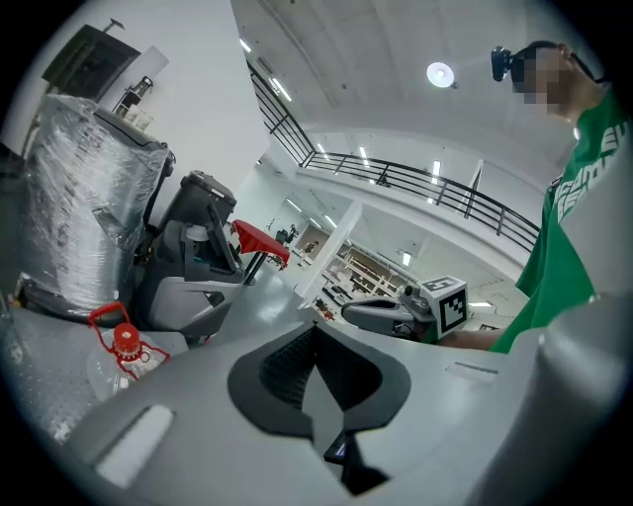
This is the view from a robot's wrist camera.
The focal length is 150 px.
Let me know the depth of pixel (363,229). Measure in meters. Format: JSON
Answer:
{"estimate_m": 5.30}
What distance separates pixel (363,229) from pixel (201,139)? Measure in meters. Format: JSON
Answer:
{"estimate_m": 5.13}
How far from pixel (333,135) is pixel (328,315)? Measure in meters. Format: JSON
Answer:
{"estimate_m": 7.55}
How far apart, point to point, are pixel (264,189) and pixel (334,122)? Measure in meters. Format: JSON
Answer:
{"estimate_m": 3.61}
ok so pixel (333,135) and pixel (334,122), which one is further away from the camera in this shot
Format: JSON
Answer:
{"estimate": "pixel (333,135)"}
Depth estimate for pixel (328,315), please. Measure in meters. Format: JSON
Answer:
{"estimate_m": 3.12}
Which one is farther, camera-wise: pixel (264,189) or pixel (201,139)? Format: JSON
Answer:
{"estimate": "pixel (264,189)"}
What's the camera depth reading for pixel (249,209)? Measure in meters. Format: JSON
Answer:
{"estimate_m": 5.10}
